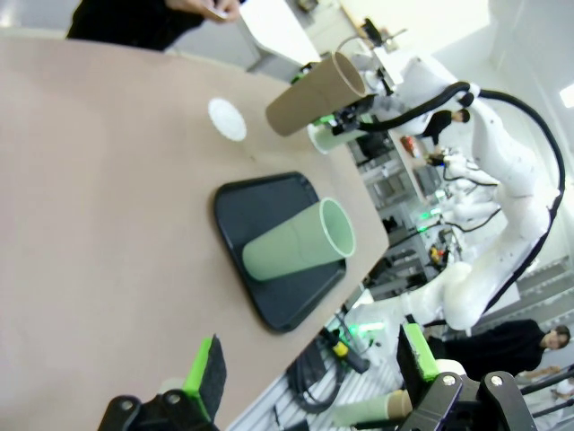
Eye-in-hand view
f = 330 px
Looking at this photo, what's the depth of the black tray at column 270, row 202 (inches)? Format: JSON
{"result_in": 24.5}
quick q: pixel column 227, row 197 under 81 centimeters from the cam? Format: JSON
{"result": true}
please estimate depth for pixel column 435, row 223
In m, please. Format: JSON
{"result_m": 2.126}
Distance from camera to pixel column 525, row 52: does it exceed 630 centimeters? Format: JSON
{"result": false}
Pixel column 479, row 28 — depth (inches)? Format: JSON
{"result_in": 108.7}
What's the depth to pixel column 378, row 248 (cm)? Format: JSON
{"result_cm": 98.6}
